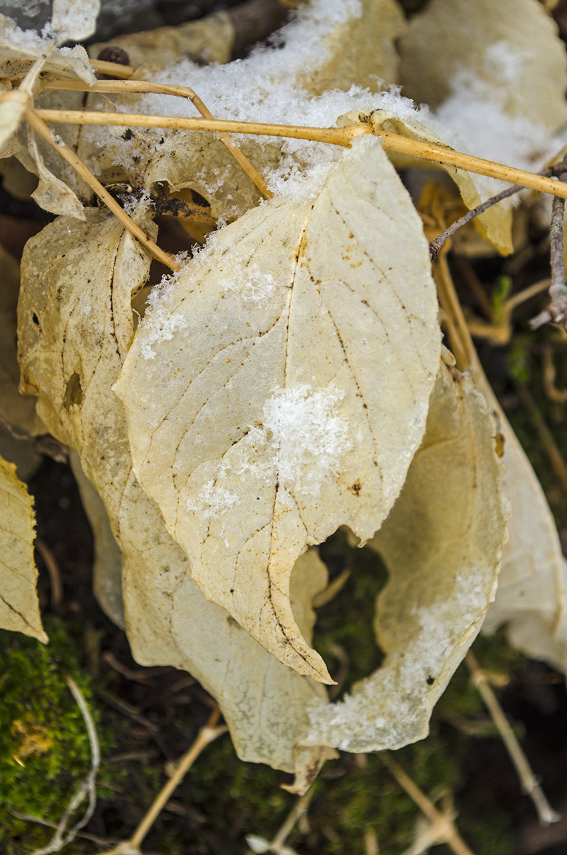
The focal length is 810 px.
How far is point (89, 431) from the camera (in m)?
0.102
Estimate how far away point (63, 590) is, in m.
0.144
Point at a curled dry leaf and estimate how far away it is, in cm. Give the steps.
Pixel: (151, 560)
Endpoints: (36, 239), (301, 778)
Span in pixels = √((301 - 36)² + (778 - 239)²) = 601 px
True span ≈ 7.8 cm
Depth = focal length × true span / span in pixels = 810 × 7.8 / 601 = 10.5 cm
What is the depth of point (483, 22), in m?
0.142
